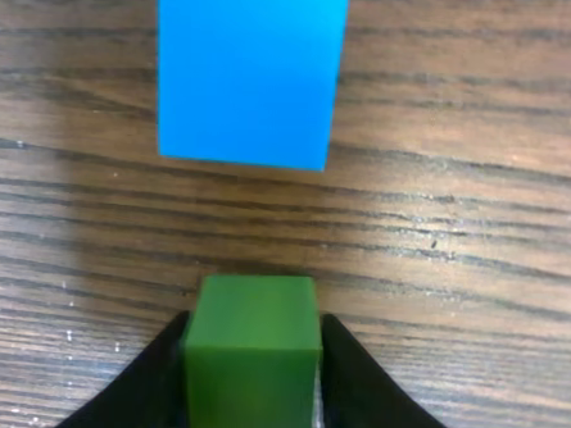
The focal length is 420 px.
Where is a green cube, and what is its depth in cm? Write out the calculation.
Pixel: (253, 336)
Endpoints: (185, 353), (320, 353)
Size in pixels = 320 - 185 = 135 px
Physical size ≈ 2.5 cm
Depth = focal length × physical size / size in pixels = 420 × 2.5 / 135 = 7.8 cm
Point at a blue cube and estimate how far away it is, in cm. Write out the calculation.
Pixel: (250, 30)
Endpoints: (159, 64), (337, 78)
Size in pixels = √((337 - 159)² + (78 - 64)²) = 179 px
Physical size ≈ 2.9 cm
Depth = focal length × physical size / size in pixels = 420 × 2.9 / 179 = 6.8 cm
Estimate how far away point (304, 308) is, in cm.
8.9
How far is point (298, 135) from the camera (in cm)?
7.2
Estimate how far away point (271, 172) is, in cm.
9.3
